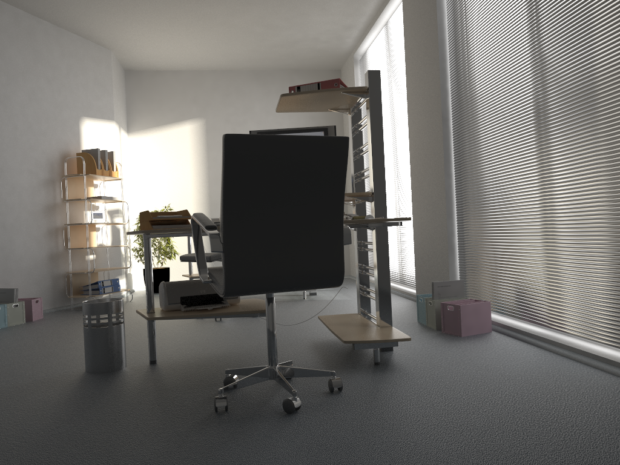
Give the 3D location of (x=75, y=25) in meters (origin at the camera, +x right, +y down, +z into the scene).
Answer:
(-2.48, -2.20, 5.69)

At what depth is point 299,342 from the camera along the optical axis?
3.32 meters

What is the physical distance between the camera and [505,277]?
343 centimetres

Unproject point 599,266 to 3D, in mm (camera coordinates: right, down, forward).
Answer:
(1369, 159, 2542)

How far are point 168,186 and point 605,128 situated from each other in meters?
5.92

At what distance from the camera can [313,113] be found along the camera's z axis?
7658mm

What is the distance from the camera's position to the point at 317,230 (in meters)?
2.10

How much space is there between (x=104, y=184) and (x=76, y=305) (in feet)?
4.76

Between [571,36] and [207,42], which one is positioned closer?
[571,36]

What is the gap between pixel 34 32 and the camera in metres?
5.40

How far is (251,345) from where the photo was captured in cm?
332

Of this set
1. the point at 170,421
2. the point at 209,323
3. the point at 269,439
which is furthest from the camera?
the point at 209,323

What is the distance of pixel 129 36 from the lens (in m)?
6.09

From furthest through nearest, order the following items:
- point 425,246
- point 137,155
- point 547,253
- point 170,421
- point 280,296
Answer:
point 137,155, point 280,296, point 425,246, point 547,253, point 170,421

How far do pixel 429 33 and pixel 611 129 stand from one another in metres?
2.25

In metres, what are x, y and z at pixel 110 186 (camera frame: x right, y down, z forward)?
(-2.37, -0.55, 6.38)

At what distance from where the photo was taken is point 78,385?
2580mm

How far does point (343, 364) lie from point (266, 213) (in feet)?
3.60

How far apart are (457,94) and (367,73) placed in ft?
4.29

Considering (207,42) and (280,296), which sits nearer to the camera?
(280,296)

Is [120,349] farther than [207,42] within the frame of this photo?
No

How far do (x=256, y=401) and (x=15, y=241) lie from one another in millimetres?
3906

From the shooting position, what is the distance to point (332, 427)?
6.12 feet
